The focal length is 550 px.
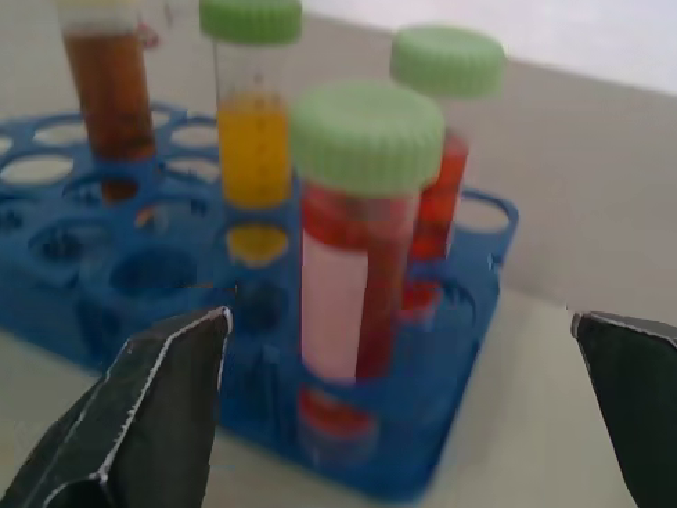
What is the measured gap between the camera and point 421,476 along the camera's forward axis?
0.543ft

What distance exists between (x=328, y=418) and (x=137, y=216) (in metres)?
0.108

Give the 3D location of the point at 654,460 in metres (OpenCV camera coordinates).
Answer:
(0.045, 0.029, 0.074)

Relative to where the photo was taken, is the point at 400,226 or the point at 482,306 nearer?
the point at 400,226

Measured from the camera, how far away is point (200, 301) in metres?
0.174

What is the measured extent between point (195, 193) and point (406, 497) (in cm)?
14.3

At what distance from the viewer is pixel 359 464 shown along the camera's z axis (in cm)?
16.6

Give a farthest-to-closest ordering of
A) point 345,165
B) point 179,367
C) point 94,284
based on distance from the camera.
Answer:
point 94,284
point 345,165
point 179,367

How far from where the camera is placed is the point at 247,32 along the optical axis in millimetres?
180

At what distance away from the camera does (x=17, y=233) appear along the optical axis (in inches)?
7.67

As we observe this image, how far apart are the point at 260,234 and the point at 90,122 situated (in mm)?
88

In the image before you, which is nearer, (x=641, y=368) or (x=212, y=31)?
(x=641, y=368)

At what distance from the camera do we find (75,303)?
18.0 centimetres

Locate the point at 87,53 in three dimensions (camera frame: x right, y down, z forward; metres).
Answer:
(-0.096, -0.077, 0.214)

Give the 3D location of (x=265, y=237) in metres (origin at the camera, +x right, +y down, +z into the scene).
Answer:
(-0.028, -0.006, 0.213)

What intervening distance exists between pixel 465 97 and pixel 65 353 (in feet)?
0.541

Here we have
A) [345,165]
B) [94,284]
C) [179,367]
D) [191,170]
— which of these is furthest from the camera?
[191,170]

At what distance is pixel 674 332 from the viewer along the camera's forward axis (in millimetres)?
77

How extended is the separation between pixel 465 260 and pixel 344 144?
0.099 m

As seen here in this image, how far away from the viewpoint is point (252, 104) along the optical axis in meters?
0.199

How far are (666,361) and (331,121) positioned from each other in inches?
2.98

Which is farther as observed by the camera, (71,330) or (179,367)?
(71,330)

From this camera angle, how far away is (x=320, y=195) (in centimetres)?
12.4
